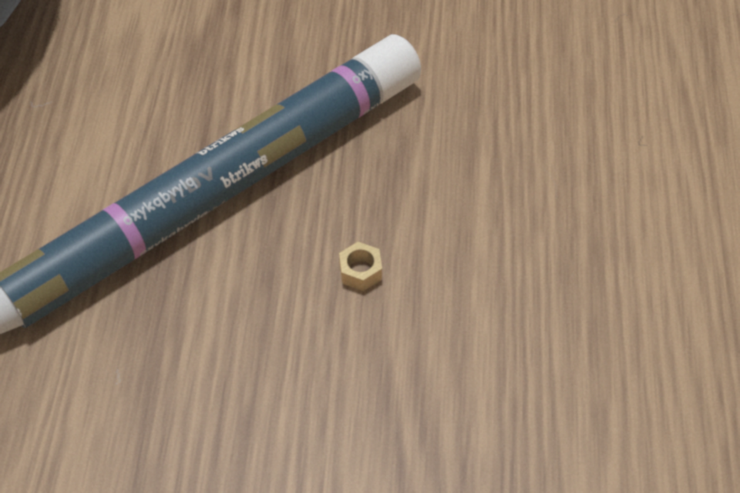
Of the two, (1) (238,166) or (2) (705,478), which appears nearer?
(2) (705,478)

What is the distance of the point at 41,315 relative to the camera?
0.279 m

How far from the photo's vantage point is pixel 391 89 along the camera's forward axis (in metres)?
0.316

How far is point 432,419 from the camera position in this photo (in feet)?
0.886

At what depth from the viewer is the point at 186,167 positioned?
29.3cm

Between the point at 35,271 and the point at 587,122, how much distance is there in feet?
0.478

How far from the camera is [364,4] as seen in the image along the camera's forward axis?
346mm

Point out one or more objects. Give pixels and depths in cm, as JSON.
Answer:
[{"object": "nut", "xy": [357, 256], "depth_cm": 29.2}]

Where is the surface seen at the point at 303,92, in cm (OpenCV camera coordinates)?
(-1.7, -3.9, 30.8)

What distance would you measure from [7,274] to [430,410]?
0.101 m

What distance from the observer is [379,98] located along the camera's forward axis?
0.315m

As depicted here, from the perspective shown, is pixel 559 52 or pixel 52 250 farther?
pixel 559 52

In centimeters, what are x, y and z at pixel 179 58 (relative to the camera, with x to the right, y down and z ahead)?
(-5.2, -5.1, 33.3)

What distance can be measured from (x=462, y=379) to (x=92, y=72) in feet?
0.444

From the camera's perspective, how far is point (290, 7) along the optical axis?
0.345 m

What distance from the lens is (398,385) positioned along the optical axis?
27.5 centimetres

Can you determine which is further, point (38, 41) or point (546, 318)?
point (38, 41)
